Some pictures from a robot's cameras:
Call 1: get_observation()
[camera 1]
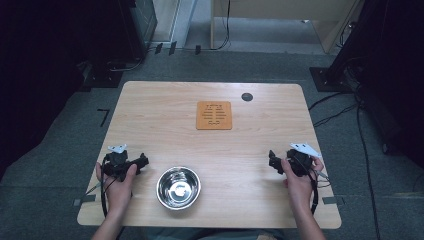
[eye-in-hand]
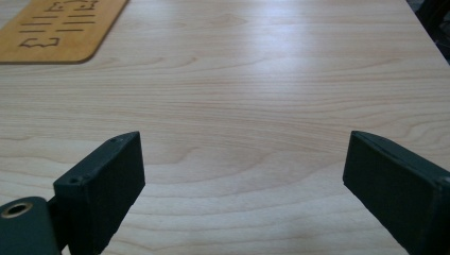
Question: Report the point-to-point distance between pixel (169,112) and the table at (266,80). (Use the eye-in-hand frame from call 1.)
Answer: 3.3 in

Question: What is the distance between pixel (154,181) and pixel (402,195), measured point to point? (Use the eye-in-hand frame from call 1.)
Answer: 5.1 in

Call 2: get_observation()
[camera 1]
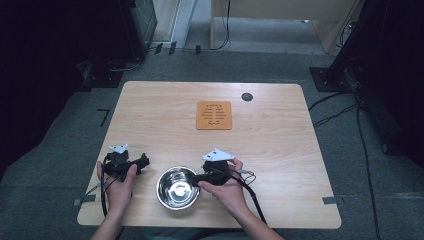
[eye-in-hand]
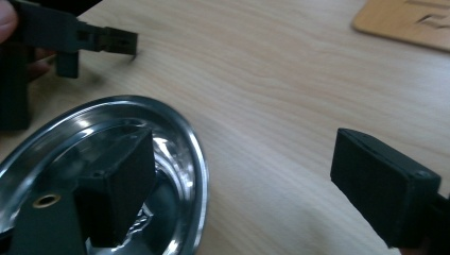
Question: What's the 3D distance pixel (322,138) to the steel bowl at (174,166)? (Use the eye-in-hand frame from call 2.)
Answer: 4.0 in

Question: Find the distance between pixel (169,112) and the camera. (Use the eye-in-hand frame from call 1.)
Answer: 7.2 in

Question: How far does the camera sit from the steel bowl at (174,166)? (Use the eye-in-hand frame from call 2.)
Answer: 5.8 in

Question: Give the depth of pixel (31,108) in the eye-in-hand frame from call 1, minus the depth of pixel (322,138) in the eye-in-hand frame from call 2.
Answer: 1.7 in

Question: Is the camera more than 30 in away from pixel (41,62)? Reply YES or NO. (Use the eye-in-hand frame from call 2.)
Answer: NO

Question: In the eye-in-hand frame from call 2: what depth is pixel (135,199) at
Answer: 3.1 in

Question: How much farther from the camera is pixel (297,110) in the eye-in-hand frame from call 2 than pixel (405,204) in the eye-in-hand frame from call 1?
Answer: 4.2 in

